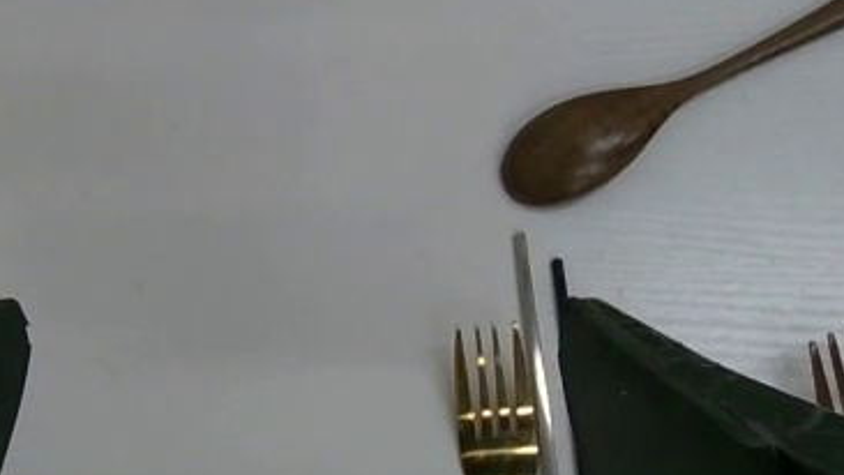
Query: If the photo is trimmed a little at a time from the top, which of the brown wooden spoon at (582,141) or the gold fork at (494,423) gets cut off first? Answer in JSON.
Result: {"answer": "the brown wooden spoon"}
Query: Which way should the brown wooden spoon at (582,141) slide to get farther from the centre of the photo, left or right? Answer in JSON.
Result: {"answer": "right"}
